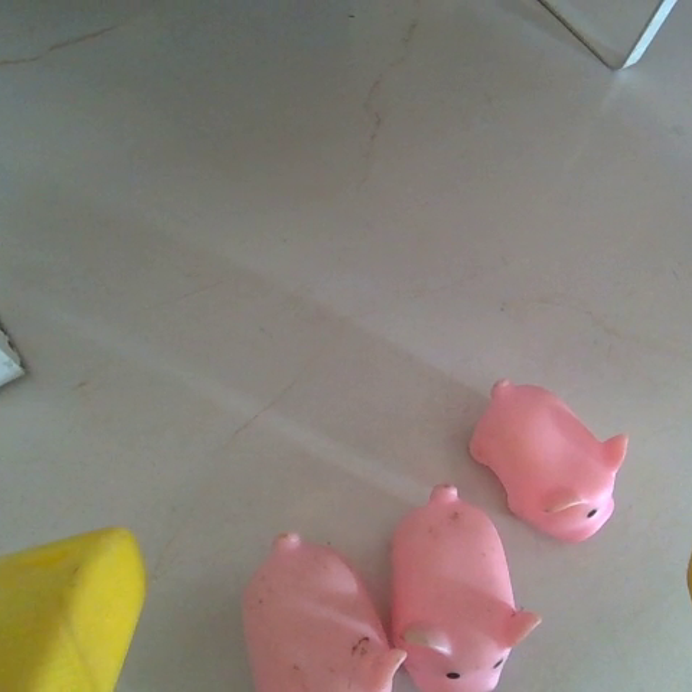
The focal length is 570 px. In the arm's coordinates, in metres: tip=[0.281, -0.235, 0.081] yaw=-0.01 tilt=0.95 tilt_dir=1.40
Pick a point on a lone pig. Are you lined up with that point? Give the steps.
Lone pig: pixel (549, 469)
Spot straight below the gripper: (372, 582)
Offset right in the image ~ 0.046 m
Offset up in the image ~ 0.028 m
Image right, in the arm's axes = (cos(yaw), sin(yaw)) = (cos(-0.01), sin(-0.01)) = (1.000, -0.010)
Image up, in the arm's axes = (-sin(yaw), cos(yaw)) = (0.010, 1.000)
Move = offset right * image right + offset up * image up = 0.046 * (1.000, -0.010) + 0.028 * (0.010, 1.000) = (0.046, 0.028) m
New position = tip + move = (0.281, -0.235) + (0.046, 0.028) = (0.327, -0.207) m
Distance to move = sqrt(0.046**2 + 0.028**2) = 0.054 m
Lined up (within 0.02 m)? 0.054 >= 0.02, so no
